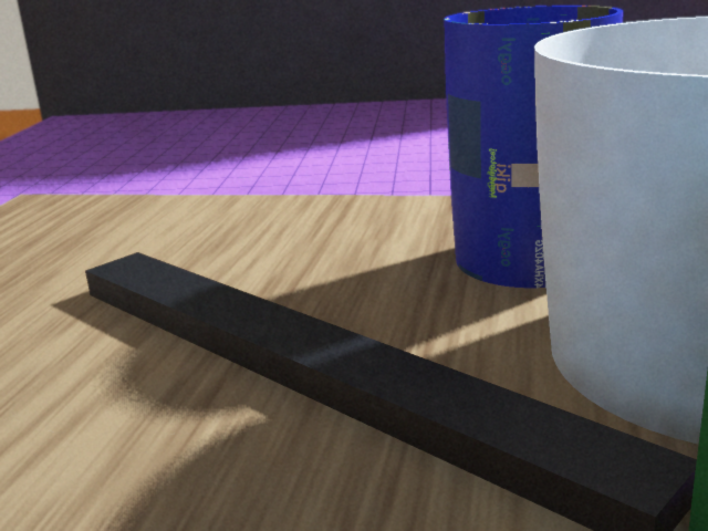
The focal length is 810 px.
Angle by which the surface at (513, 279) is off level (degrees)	86°
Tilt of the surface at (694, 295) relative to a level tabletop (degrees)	85°
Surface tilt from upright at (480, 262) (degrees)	4°
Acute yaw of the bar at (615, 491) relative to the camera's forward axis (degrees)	45°
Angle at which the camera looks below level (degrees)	22°
